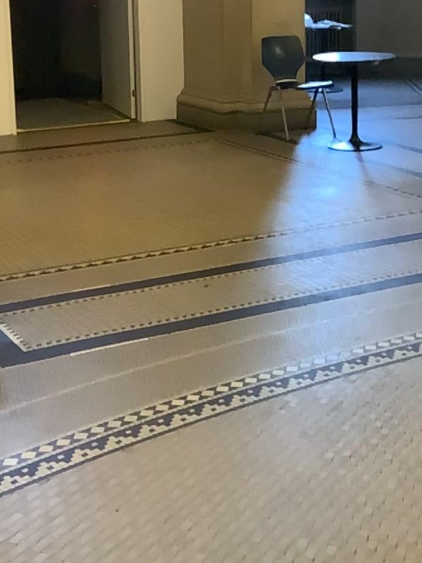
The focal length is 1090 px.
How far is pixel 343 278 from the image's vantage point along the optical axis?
497 centimetres

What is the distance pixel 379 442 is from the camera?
3.46m

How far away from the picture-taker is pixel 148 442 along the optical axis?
11.5 feet

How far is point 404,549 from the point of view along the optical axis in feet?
9.40

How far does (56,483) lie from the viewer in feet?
10.7

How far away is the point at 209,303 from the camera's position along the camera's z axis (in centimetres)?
472
